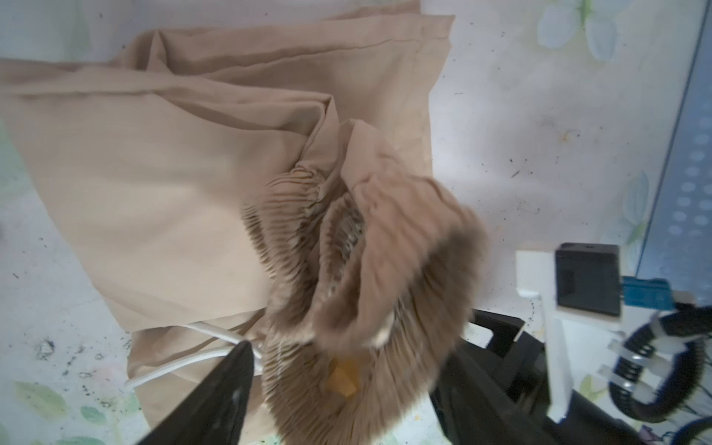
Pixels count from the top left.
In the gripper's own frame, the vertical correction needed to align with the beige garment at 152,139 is 2 in up.
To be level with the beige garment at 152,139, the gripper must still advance 4 in.
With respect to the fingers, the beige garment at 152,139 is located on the left.
